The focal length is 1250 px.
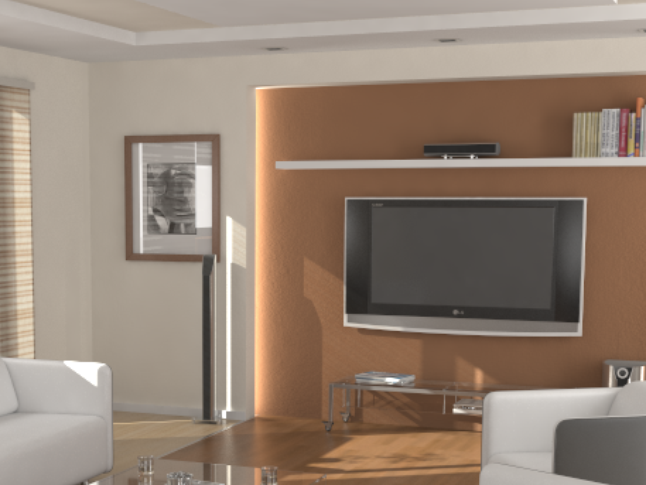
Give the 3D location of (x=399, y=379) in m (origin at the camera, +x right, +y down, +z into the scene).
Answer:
(0.50, 0.90, 8.22)

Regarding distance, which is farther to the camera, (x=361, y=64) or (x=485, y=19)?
(x=361, y=64)

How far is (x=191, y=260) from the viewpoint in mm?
8803

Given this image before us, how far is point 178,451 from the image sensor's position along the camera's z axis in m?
7.61

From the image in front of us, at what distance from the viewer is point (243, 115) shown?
8667mm

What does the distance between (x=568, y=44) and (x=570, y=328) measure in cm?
177

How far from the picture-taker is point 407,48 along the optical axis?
828 cm

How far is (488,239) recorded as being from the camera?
831 centimetres

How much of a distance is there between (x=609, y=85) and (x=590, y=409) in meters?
2.81

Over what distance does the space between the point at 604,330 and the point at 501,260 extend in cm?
79

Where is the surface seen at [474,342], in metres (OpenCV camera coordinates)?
(1.01, 0.67, 8.44)

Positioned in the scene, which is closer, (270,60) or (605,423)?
(605,423)

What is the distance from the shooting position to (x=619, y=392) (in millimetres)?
5993

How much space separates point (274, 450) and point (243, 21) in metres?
2.59

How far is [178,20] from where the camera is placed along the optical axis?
7.50 m

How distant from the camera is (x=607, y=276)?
816 cm

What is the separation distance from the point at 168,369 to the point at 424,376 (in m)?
1.83

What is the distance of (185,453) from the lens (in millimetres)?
7572

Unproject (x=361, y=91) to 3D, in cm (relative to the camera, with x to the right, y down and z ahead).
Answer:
(25, -101, 865)

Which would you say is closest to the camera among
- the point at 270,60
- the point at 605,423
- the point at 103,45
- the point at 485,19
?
the point at 605,423

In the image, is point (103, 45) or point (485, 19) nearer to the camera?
point (485, 19)

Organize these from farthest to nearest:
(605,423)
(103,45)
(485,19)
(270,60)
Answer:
(270,60) > (103,45) > (485,19) > (605,423)

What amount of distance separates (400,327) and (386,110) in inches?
57.3
